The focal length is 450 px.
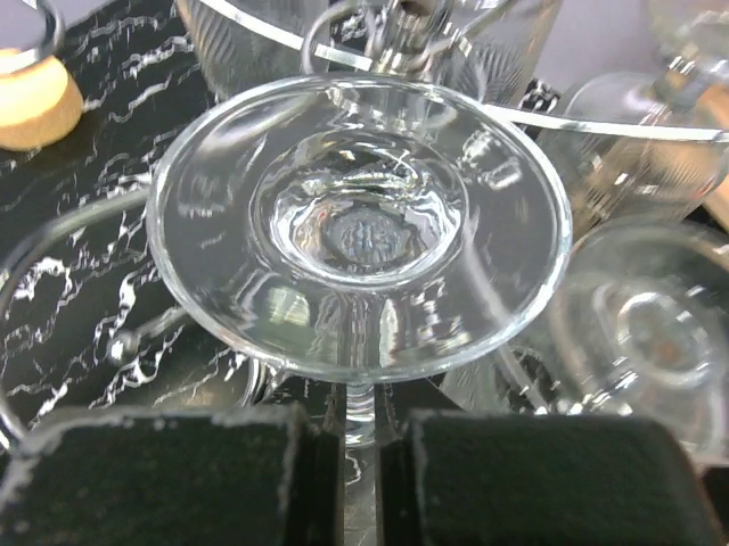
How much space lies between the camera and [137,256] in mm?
441

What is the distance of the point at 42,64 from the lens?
1.545ft

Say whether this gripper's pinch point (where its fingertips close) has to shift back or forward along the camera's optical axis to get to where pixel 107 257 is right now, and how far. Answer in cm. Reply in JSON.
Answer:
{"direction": "forward", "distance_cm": 28.8}

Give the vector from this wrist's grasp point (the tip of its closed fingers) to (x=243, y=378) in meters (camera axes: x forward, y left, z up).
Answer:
(0.259, 0.113, -0.073)

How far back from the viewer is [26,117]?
446mm

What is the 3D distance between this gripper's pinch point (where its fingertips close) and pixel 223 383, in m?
0.30

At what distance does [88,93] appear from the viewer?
1.664 feet

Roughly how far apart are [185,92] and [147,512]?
58.2cm

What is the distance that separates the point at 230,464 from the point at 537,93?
25.17 inches

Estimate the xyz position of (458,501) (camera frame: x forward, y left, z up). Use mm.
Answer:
(34, -7, -17)

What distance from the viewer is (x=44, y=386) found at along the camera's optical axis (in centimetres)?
38.8

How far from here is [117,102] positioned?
0.51 meters

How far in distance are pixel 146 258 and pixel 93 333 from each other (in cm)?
8.5

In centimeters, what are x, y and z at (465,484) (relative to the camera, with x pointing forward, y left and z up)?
(3.4, -0.7, -1.6)

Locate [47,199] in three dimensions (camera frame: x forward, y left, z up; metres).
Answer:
(0.454, 0.331, 0.081)

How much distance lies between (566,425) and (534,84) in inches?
25.18

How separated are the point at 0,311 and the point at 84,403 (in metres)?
0.12

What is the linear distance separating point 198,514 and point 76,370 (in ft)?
1.47

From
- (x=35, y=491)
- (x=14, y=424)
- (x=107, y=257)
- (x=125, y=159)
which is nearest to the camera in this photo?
(x=35, y=491)

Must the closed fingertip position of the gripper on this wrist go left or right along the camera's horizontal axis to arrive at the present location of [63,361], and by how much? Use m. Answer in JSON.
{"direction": "left", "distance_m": 0.273}

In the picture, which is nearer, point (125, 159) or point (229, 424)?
point (229, 424)

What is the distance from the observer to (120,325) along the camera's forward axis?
1.357 feet

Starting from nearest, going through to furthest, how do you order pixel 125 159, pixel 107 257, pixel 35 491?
1. pixel 35 491
2. pixel 107 257
3. pixel 125 159

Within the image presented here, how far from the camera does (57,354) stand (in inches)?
15.69

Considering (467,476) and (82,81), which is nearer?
(467,476)

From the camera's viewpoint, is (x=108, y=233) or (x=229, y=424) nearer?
(x=229, y=424)

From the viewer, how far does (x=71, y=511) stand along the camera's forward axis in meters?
0.03
